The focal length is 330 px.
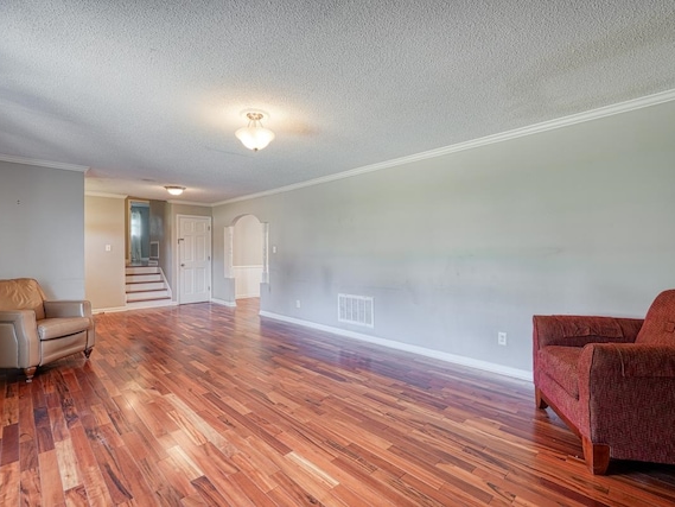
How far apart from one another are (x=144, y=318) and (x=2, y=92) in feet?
14.6

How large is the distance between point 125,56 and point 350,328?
12.8ft

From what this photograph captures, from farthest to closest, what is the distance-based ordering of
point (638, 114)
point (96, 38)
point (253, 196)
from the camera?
point (253, 196) > point (638, 114) > point (96, 38)

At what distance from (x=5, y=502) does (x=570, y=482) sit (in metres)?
2.83

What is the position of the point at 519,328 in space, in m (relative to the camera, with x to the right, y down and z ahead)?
(1.74, 0.72, 3.18)

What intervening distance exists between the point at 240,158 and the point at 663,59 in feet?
12.4

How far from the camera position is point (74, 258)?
438 centimetres

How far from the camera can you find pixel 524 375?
3.12 metres

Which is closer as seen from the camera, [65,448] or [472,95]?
[65,448]

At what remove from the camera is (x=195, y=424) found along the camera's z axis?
2.26m

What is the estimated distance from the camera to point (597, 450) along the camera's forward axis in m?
1.81

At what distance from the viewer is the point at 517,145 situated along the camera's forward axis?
320cm

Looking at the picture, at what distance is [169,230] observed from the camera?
7370 mm

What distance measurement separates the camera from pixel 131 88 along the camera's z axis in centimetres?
225

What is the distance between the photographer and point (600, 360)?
176 centimetres

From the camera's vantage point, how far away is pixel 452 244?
3684mm

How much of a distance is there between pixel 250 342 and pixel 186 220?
4333mm

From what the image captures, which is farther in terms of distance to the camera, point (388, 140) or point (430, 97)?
point (388, 140)

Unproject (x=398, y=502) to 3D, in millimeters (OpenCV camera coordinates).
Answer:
(291, 1211, 1589)

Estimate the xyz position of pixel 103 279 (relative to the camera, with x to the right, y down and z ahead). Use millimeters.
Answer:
(-4672, 520, 6350)

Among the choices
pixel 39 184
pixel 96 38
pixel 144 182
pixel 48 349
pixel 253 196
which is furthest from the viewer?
pixel 253 196

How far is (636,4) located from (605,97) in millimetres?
1156
